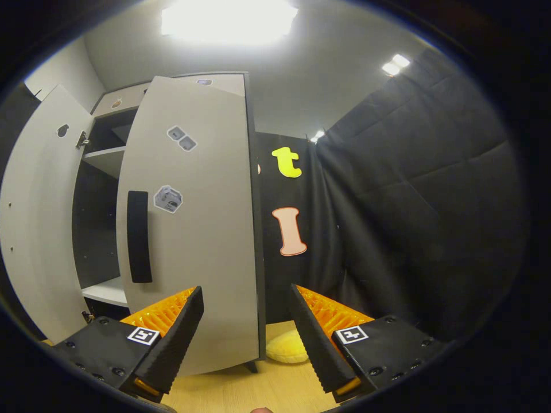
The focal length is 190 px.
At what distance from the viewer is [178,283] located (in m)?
0.260

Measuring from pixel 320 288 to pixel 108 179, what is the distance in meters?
1.231

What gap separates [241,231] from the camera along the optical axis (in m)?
0.334

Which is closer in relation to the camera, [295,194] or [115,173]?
[115,173]

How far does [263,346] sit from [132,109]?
0.867 m

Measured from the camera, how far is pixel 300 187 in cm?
114.0

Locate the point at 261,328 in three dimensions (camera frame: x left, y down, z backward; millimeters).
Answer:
(18, 311, -323)

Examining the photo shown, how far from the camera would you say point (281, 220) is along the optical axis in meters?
0.998

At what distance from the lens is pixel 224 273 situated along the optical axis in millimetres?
305

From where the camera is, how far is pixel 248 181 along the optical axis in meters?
0.356

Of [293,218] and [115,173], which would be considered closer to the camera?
[115,173]

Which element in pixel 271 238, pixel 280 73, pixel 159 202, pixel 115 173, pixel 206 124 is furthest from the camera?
pixel 280 73

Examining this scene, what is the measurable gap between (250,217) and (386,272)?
2.673ft

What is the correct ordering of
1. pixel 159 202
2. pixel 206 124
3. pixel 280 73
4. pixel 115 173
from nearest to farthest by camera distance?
pixel 159 202
pixel 206 124
pixel 115 173
pixel 280 73

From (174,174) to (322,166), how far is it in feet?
3.660

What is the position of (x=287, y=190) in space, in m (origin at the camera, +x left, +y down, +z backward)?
(-0.075, -0.111, -1.087)

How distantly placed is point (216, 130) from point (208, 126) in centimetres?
2.1

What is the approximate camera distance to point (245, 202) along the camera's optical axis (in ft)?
1.136

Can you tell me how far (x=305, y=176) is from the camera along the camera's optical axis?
1195mm

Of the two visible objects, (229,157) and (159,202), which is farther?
(229,157)

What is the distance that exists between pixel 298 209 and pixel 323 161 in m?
0.452

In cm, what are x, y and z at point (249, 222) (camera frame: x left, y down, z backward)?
(5.0, 3.4, -34.4)

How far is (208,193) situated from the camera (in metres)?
0.310
